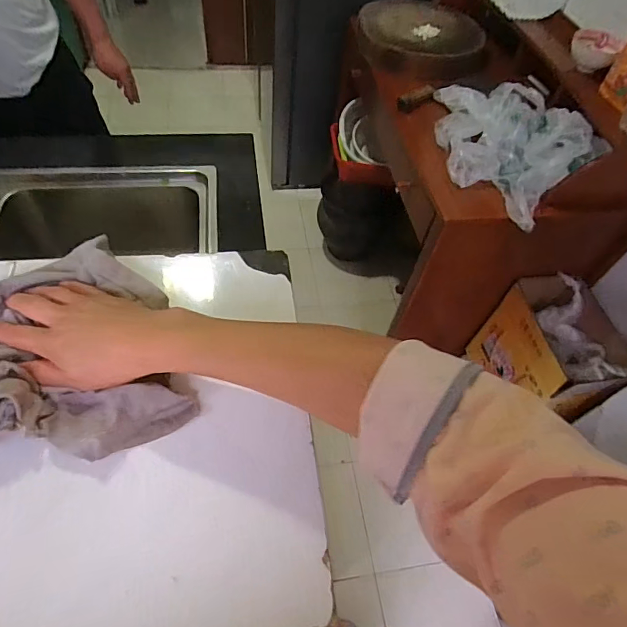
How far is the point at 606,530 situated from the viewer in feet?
0.594

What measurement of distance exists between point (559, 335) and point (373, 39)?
91.4 cm

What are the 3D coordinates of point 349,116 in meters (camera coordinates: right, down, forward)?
(0.121, -0.664, 1.494)

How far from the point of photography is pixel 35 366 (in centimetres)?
32.4

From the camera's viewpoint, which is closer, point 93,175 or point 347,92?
point 93,175

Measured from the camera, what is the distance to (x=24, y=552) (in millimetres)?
272

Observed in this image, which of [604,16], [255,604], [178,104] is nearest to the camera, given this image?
[255,604]

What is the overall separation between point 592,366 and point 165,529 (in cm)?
98.1

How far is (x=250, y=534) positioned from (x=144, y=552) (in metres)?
0.067

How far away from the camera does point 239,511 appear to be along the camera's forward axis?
0.979ft

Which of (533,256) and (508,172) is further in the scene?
(533,256)

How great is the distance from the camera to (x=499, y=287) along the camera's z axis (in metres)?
1.129

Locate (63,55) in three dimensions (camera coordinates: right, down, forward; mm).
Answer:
(-622, -642, 1098)

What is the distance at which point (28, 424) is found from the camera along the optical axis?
0.979 feet

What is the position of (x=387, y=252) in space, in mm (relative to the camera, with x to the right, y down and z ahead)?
(274, -227, 1641)

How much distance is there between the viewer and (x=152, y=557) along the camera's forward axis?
0.276 metres

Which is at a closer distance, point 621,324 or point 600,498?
point 600,498

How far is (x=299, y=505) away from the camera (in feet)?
0.992

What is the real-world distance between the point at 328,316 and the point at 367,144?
612 mm

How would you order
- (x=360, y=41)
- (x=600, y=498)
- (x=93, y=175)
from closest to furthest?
(x=600, y=498), (x=93, y=175), (x=360, y=41)

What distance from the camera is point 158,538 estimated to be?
0.283m

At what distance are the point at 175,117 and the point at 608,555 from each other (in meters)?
2.475

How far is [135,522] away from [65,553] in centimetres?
4.3
